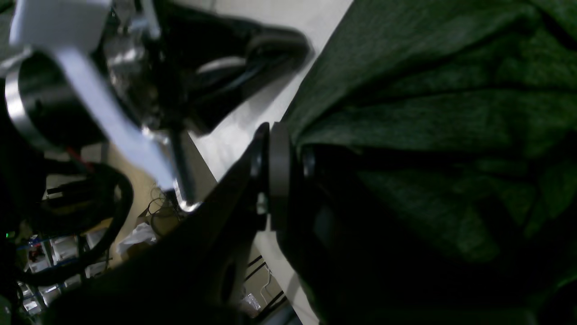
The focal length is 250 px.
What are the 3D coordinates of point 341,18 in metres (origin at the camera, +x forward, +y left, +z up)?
(0.154, -0.033, 0.090)

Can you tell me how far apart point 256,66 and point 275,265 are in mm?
190

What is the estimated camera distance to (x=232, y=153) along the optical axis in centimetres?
26.3

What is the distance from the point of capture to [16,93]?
0.158m

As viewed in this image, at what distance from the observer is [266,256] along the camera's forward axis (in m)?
0.258

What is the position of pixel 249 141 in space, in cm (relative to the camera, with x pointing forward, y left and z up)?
(24.2, 3.9, 2.0)

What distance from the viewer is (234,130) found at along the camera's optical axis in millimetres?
255

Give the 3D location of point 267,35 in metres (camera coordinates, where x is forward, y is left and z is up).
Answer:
(0.168, 0.014, 0.086)

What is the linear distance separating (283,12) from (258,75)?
53 mm

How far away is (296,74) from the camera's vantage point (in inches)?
7.54

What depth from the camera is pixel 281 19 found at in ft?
0.617

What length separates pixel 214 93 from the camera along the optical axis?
0.173m

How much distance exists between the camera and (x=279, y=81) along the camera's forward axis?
0.667ft

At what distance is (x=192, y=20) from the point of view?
0.524 feet
